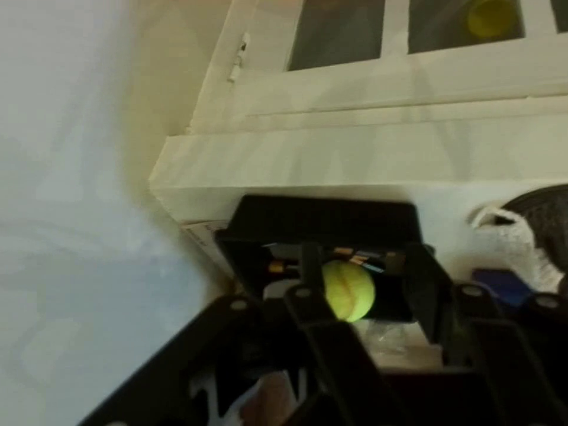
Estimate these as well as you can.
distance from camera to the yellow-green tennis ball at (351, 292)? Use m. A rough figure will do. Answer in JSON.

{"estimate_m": 0.40}

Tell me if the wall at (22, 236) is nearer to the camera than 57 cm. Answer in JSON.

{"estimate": true}

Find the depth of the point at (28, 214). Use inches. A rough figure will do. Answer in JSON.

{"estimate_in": 11}

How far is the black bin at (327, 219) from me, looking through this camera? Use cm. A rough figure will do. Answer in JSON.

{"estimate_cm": 34}

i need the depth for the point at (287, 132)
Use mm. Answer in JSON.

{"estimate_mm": 386}

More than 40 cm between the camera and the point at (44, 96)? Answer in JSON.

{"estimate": false}

